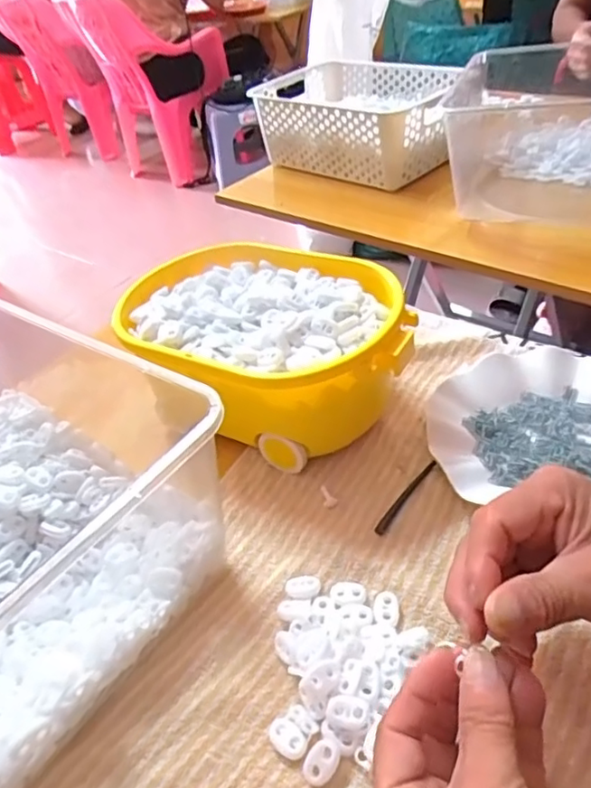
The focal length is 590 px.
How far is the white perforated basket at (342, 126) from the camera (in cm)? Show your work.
Edge pixels: (257, 117), (445, 131)
Physical size ≈ 29.3 cm
Size in pixels = √((445 − 257)² + (131 − 117)²) = 189 px
Distance = focal length × physical size / size in pixels = 590 × 29.3 / 189 = 91.5 cm
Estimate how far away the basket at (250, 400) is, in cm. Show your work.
Edge pixels: (168, 261), (363, 435)
Physical size ≈ 22.0 cm
Size in pixels = √((363 − 168)² + (435 − 261)²) = 261 px
Distance = focal length × physical size / size in pixels = 590 × 22.0 / 261 = 49.7 cm
